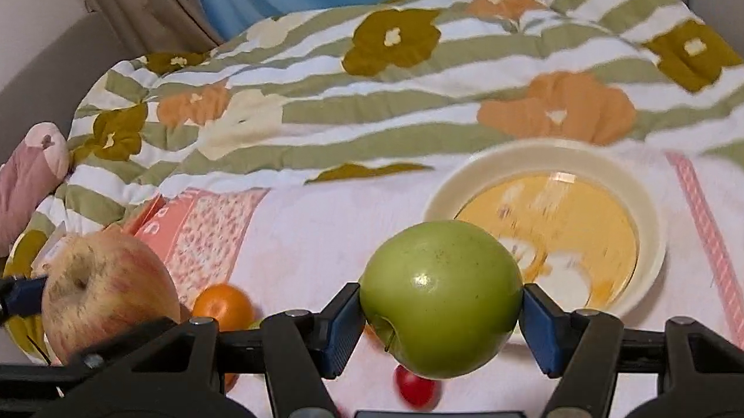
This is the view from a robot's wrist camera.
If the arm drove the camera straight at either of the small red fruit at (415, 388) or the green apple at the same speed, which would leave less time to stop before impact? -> The green apple
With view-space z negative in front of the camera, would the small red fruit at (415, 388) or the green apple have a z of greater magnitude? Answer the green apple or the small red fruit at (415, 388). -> The small red fruit
